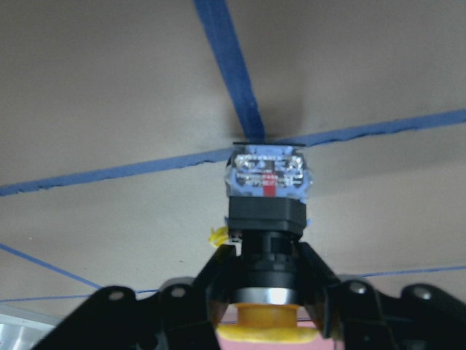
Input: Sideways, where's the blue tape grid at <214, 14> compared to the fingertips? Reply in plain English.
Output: To line the gripper up with the blue tape grid at <214, 14>, it needs to move 0.019 meters to the left.
